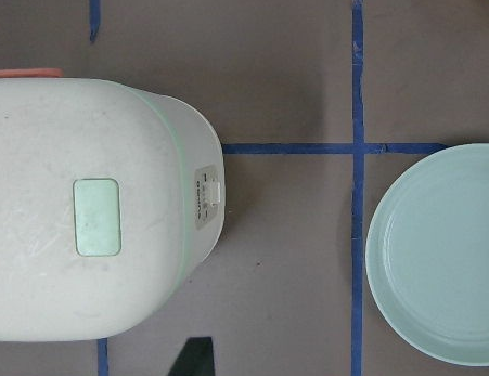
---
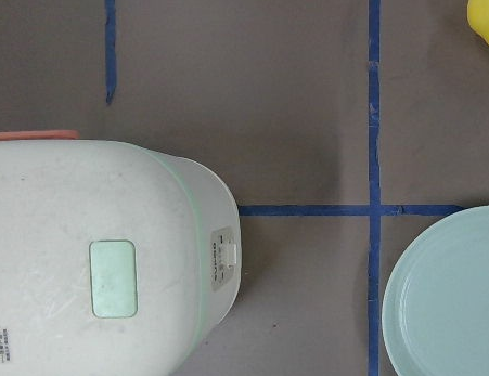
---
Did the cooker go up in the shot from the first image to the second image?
no
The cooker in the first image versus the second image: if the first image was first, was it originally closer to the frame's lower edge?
no
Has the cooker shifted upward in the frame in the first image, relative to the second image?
yes
